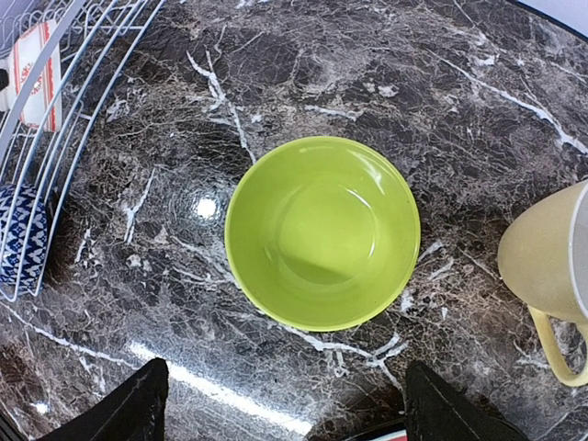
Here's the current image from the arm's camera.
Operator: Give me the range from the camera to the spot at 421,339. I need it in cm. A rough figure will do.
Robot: 20 centimetres
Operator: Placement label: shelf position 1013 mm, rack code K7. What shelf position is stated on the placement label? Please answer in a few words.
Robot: 1013 mm
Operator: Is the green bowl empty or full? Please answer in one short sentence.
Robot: The green bowl is empty.
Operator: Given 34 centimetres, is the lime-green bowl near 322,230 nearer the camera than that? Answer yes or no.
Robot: Yes
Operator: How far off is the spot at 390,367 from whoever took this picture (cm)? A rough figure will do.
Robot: 21 centimetres
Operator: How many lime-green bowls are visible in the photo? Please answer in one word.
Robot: One
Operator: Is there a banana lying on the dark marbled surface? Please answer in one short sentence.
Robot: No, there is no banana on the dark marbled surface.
